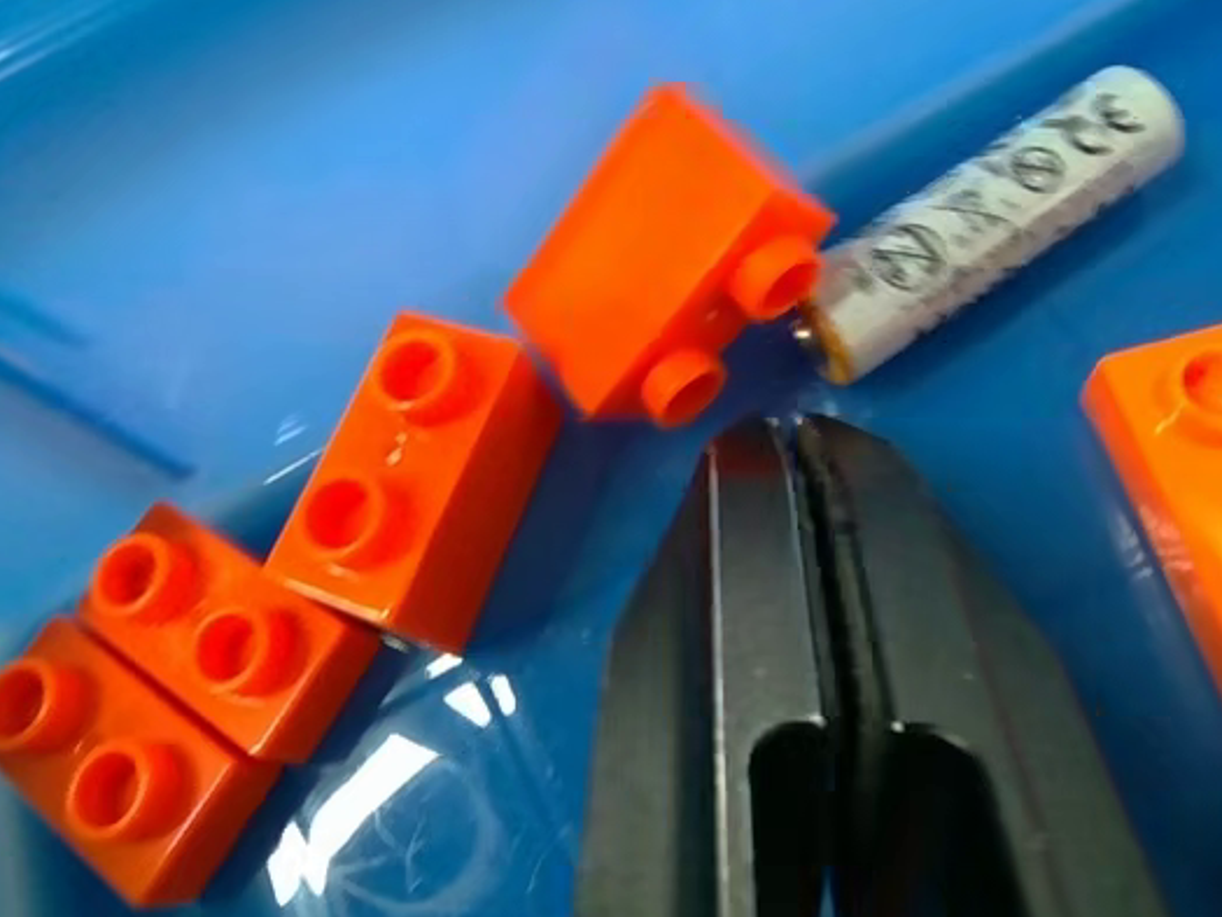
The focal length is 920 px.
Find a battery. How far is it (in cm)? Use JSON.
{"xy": [1106, 136], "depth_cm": 10.7}
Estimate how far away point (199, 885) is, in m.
0.10
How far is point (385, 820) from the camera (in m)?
0.10
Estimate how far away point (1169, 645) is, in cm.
8.5
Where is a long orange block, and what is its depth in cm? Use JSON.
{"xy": [686, 241], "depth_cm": 9.8}
